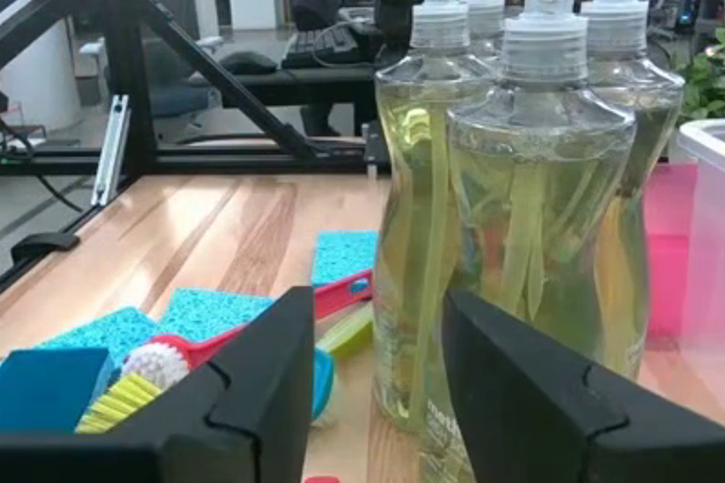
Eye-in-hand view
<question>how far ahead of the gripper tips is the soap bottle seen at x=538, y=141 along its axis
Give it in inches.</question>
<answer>3.1in</answer>
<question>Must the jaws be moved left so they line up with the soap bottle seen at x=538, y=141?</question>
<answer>no</answer>
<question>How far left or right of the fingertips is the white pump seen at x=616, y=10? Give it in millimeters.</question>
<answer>88mm right</answer>
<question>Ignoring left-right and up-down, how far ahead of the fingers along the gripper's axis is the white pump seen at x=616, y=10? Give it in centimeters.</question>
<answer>11.0cm</answer>
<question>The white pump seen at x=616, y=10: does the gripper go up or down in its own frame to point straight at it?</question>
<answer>up</answer>
